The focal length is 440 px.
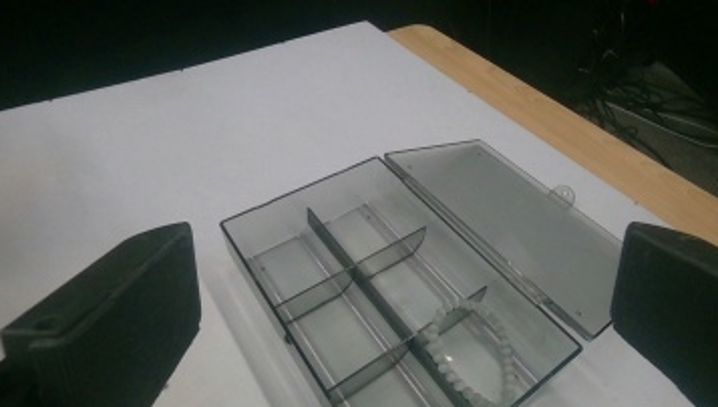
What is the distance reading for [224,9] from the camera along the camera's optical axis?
658 millimetres

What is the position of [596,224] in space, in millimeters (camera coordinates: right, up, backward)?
(186, -17, -342)

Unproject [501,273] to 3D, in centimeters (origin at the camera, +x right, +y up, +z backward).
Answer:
(8.4, -4.1, -25.8)

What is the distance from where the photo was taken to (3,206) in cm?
33.2

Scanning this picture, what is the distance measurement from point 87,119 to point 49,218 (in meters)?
0.127

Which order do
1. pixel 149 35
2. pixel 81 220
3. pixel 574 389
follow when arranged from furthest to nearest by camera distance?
pixel 149 35
pixel 81 220
pixel 574 389

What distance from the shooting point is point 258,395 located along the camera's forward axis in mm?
244

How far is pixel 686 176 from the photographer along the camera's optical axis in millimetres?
1423

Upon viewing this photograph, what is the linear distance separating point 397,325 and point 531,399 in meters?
0.087

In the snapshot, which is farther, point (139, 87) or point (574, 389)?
point (139, 87)

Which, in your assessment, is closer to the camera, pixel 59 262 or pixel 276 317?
pixel 276 317

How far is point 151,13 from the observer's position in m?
0.594

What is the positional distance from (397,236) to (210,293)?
13.8cm

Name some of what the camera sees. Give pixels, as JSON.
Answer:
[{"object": "white bead bracelet", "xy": [479, 357]}]

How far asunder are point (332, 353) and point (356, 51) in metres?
0.384

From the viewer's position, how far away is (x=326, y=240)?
31.2cm

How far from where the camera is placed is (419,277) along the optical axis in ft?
0.987

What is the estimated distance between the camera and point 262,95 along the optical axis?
45.5cm
